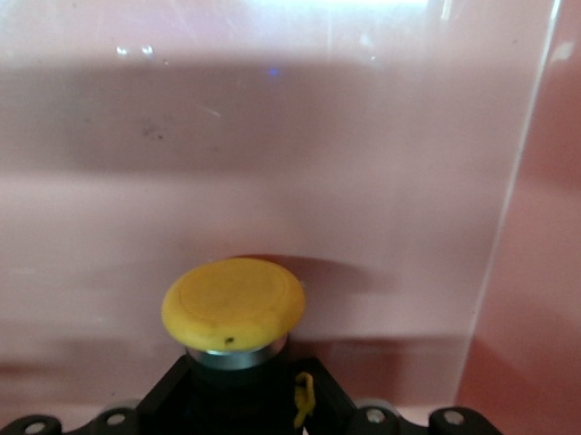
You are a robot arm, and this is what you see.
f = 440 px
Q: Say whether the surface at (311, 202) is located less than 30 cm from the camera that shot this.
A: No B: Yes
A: B
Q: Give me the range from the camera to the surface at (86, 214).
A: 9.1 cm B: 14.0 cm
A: B
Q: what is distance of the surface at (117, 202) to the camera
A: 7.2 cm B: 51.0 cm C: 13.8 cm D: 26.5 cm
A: C
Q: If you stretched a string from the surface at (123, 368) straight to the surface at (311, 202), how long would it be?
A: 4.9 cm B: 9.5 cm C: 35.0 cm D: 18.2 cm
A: B
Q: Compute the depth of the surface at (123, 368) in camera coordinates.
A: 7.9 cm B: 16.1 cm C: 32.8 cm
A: B
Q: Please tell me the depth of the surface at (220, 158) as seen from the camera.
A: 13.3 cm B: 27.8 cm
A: A
